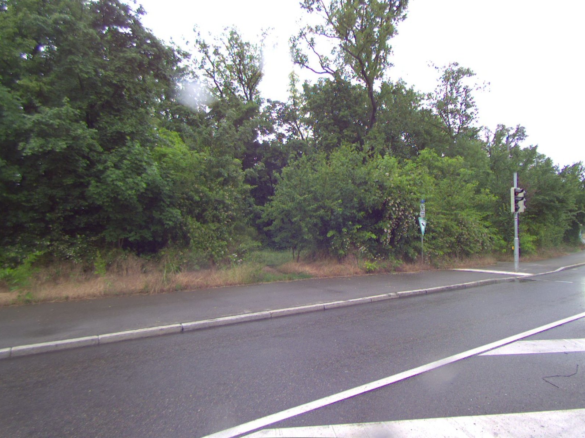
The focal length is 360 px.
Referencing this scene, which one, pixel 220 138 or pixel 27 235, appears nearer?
pixel 27 235

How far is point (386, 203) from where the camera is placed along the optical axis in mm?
13317

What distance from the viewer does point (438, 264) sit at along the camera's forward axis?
50.8 feet

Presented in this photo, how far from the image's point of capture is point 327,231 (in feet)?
43.3

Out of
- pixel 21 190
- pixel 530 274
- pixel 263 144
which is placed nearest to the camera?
pixel 21 190

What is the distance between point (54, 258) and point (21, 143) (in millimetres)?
3358

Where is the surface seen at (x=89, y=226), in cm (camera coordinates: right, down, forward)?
(-626, 22, 1133)

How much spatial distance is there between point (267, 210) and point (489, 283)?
26.7 ft

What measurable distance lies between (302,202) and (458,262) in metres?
8.15

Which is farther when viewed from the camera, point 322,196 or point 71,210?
point 322,196

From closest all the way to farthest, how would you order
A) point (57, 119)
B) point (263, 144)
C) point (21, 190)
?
point (57, 119), point (21, 190), point (263, 144)

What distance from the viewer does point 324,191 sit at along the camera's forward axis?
534 inches

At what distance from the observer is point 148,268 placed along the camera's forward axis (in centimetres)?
1109

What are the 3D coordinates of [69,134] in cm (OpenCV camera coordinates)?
(-566, -207, 935)

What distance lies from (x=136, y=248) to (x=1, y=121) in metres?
5.38

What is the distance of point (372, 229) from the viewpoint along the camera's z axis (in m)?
14.2

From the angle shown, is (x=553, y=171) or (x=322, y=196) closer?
(x=322, y=196)

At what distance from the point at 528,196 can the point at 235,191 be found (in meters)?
19.4

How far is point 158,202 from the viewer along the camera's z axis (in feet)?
38.2

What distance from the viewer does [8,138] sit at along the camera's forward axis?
960cm

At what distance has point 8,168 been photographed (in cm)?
925

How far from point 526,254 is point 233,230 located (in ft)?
54.4

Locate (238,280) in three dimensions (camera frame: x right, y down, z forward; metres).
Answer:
(-1.60, 1.79, 10.91)
